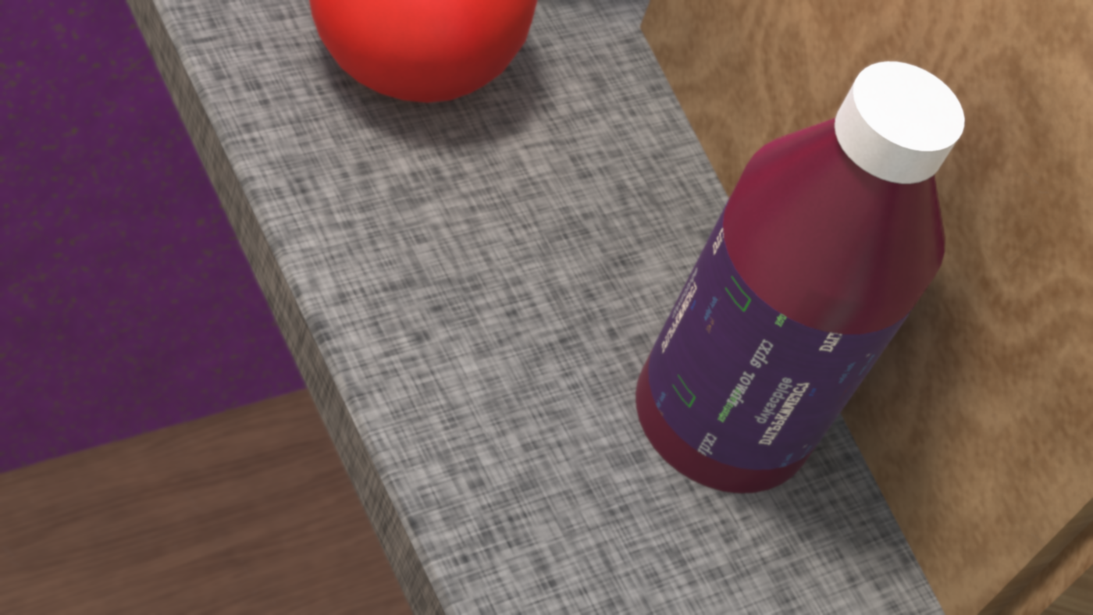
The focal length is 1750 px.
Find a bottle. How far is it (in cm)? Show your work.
Location: (802, 284)
Opposite edges: (721, 215), (894, 334)
Apparent span = √((894 - 721)² + (334 - 215)²) = 210 px
Real span ≈ 5.8 cm
Depth = focal length · real span / apparent span = 1750 · 5.8 / 210 = 48.3 cm
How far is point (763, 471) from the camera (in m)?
0.536
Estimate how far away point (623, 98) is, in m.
0.634
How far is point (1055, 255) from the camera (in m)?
0.464
